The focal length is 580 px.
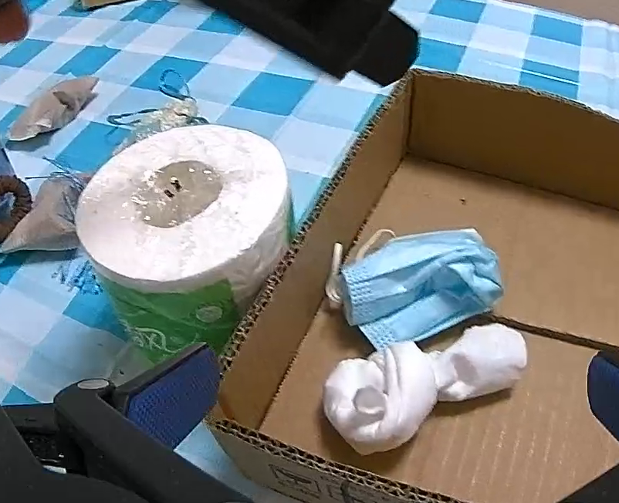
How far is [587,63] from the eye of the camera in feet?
1.582

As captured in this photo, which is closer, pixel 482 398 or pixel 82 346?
pixel 482 398

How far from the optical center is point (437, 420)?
0.260 meters

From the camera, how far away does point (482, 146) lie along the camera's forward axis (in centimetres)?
35.4

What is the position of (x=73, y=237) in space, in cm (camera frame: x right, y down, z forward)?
(-15.4, -0.7, 35.1)

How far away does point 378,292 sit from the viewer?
274mm

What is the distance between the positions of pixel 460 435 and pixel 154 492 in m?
0.211

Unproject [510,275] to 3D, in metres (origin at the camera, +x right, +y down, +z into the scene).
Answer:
(0.112, 0.014, 0.310)

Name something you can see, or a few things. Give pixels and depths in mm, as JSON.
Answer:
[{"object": "rolled white sock", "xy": [418, 381], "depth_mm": 240}, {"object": "blue face mask", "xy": [422, 281], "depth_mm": 275}, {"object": "wrapped toilet paper roll", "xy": [187, 231], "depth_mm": 235}]

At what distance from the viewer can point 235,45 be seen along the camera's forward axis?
1.731 ft

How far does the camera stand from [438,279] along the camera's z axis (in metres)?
0.276

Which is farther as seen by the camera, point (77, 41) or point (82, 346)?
point (77, 41)

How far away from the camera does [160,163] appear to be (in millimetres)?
264

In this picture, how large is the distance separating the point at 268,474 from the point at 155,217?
117mm

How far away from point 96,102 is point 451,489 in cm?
42.6

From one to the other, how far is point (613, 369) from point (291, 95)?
38.9 centimetres

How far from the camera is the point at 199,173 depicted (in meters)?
0.257

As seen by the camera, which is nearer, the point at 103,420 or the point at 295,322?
the point at 103,420
